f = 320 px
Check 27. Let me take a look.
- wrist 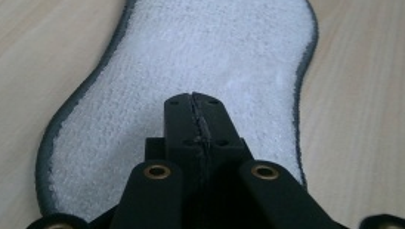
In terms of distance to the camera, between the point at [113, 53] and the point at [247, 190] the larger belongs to the point at [113, 53].
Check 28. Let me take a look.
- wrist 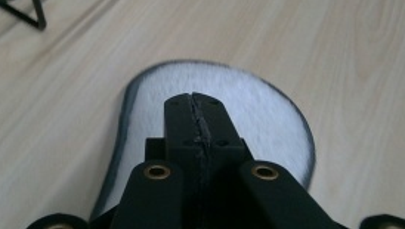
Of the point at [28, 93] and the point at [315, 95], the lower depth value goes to the point at [28, 93].
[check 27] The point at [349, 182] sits 15.2 centimetres from the camera.
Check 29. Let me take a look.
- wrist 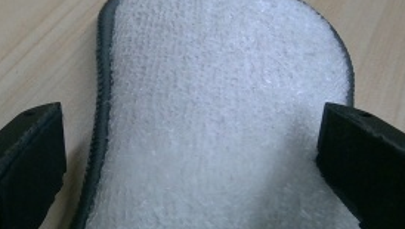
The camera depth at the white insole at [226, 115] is 10.1 centimetres.
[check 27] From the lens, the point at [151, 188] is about 6.6 centimetres away.
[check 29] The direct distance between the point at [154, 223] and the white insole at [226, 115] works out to 3.9 centimetres.
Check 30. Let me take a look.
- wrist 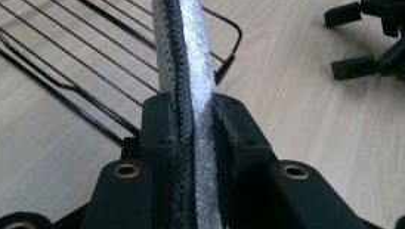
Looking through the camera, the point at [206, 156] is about 9.3 centimetres away.
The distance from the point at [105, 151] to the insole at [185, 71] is 14.4 centimetres.
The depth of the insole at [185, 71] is 11.0 centimetres.
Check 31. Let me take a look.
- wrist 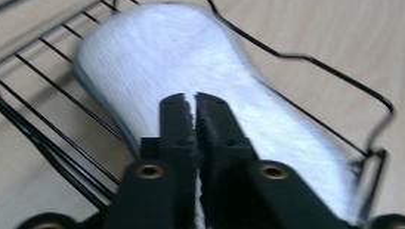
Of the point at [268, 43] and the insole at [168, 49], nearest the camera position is the insole at [168, 49].
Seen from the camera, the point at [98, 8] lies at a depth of 24.9 centimetres.
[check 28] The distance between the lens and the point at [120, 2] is 19.9 centimetres.
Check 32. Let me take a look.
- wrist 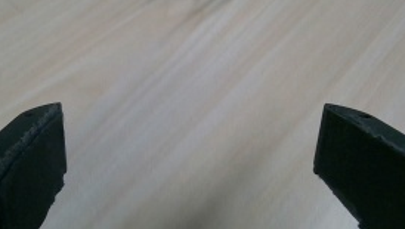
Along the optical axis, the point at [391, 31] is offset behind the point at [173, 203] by 6.3 centimetres.
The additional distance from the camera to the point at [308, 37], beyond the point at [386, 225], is 11.9 centimetres.
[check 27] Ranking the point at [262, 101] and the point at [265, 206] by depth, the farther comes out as the point at [262, 101].
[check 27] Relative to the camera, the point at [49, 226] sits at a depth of 5.6 centimetres.
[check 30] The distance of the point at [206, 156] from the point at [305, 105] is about 26.4 centimetres.
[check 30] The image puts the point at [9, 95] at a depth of 22.9 centimetres.
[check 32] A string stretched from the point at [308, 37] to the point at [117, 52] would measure 11.4 centimetres.
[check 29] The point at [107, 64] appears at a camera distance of 10.2 centimetres.
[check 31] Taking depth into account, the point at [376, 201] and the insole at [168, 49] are 17.0 centimetres apart.
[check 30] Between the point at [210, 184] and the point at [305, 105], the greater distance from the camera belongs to the point at [305, 105].
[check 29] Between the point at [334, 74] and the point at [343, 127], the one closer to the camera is the point at [343, 127].
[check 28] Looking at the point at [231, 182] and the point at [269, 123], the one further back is the point at [269, 123].
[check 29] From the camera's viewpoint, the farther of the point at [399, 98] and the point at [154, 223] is the point at [399, 98].
